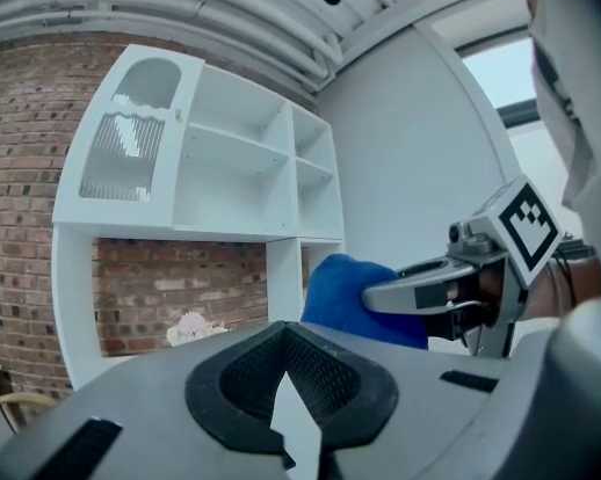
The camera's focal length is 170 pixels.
Input: Depth reading at the surface at 158,342? (Unit: millimeters) No need to be exact. Reply in plain English.
Output: 494 millimetres from the camera.
Input: The surface at 167,244 and the surface at 142,271: distance? (Unit: millimeters) No need to be exact. Reply in plain English.
Output: Close to 147 millimetres.
Input: How much distance lies between the surface at 158,342 and the surface at 356,220, point to point? (Unit: millimeters) No need to be exact. Reply in plain English.
Output: That's roughly 1236 millimetres.
Input: Along the viewing direction, how far away is the surface at 167,244? (Unit: millimeters) No need to be exact. Reply in plain English.
Output: 570 millimetres or so.
Input: how far between the surface at 230,246 and the surface at 312,213
(Unit: millimeters) No need to be exact. Reply in plain English.
Output: Somewhere around 449 millimetres.
Input: Could you estimate how far the surface at 142,271 is from the camera? (Unit: millimeters) No need to be exact. Reply in plain English.
Output: Somewhere near 494 millimetres.
Input: What depth would a depth sensor at the camera report for the surface at 230,246? (Unit: millimeters) No need to be exact. Reply in plain English.
Output: The camera is 749 millimetres from the surface at 230,246.
Input: Which has more distance from the camera: the surface at 356,220 or the surface at 312,213? Reply in plain English.
Output: The surface at 356,220.
